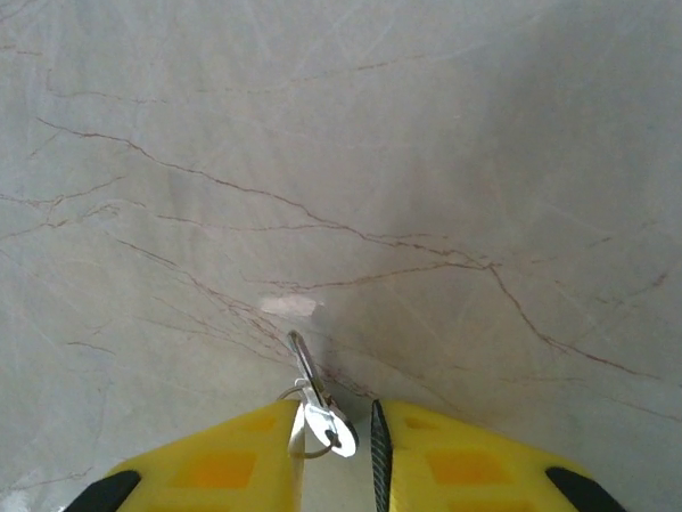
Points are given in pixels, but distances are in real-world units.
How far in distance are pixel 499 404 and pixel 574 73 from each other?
0.056 metres

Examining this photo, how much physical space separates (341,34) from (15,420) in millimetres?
164

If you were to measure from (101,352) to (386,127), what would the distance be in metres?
0.099

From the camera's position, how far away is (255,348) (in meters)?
0.099

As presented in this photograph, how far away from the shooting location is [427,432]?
0.247 ft

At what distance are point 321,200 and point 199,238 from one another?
3.1 cm

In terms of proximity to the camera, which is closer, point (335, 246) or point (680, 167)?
point (680, 167)

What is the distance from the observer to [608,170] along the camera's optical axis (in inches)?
2.54

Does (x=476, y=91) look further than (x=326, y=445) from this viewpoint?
No

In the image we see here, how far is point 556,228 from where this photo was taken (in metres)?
0.069

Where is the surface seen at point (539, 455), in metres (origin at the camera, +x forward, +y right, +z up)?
(0.068, 0.030, -0.030)

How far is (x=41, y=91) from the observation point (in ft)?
0.328

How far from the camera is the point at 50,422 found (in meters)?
0.142

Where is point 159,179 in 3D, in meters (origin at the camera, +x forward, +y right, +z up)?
(0.095, -0.039, 0.016)

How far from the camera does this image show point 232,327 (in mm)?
100

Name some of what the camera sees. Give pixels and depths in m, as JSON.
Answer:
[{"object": "key", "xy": [315, 403], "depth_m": 0.094}]

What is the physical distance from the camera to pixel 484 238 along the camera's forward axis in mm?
74

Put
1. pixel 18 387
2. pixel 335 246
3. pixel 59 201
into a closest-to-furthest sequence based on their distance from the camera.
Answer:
pixel 335 246 < pixel 59 201 < pixel 18 387
